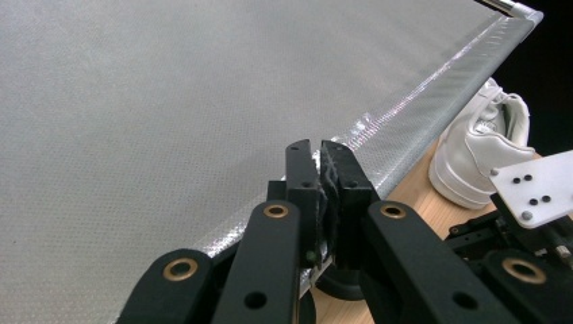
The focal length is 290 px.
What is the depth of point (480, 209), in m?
0.38
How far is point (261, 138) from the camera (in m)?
0.16
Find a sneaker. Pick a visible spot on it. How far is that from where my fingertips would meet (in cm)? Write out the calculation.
Where the fingertips would meet: at (311, 181), depth ~ 11.4 cm
Sneaker: at (483, 145), depth ~ 31.9 cm
Ahead = object depth - fingertip depth = 31.9 - 11.4 = 20.5 cm
Right of the fingertips ~ 20.5 cm
Down from the fingertips ~ -2.6 cm
Distance = sqrt(ahead**2 + right**2 + down**2) = sqrt(20.5**2 + 20.5**2 + (-2.6)**2) = 29.1 cm
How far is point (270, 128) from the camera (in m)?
0.16
